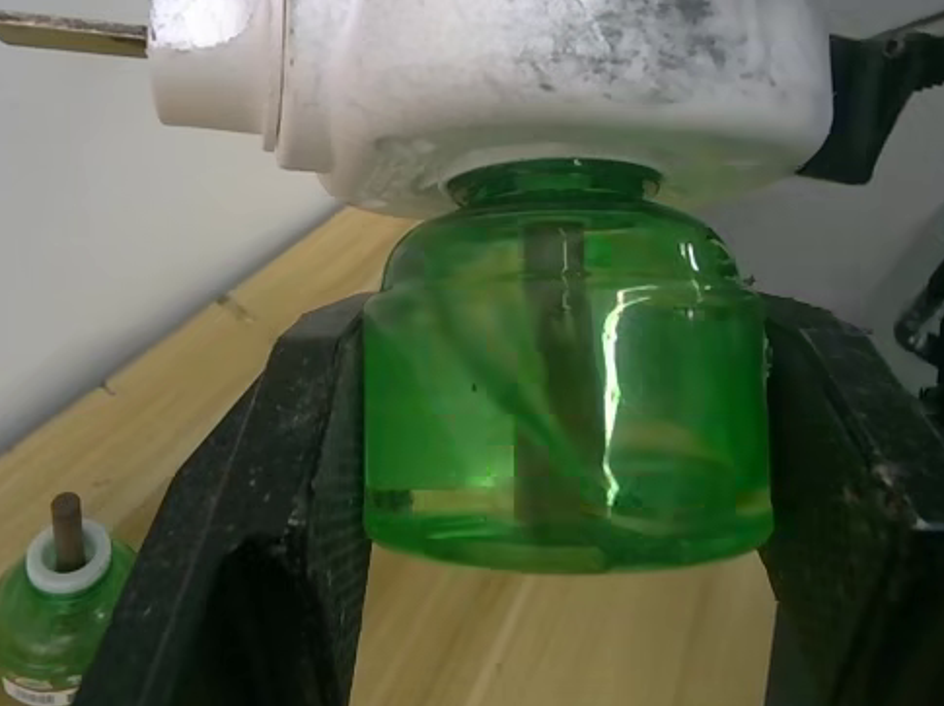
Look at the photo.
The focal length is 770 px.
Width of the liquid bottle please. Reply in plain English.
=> That'd be about 4.1 cm.
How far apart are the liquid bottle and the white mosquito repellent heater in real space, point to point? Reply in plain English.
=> 3.2 cm or so.
